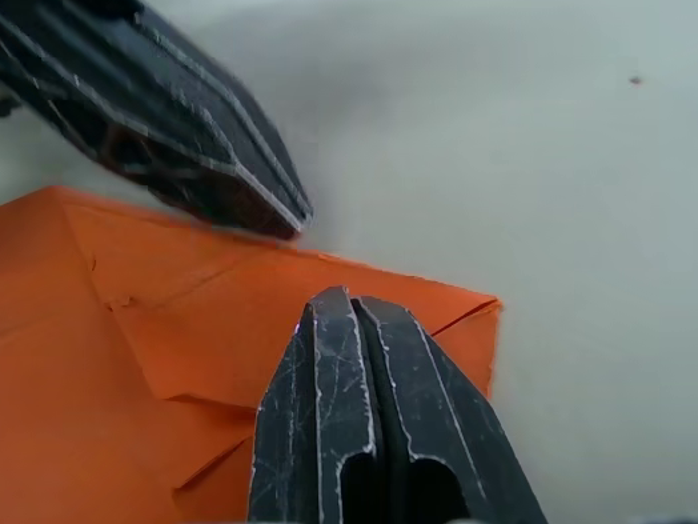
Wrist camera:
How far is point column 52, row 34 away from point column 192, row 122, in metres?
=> The distance is about 0.031 m.
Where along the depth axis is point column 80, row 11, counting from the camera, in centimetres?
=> It's about 9.6 cm away.
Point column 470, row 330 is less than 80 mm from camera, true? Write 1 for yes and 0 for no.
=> 0
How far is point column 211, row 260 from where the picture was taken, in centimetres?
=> About 11.9 cm.
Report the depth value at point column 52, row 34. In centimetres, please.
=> I'd say 9.2 cm.
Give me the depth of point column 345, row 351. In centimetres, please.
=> Somewhere near 7.2 cm.
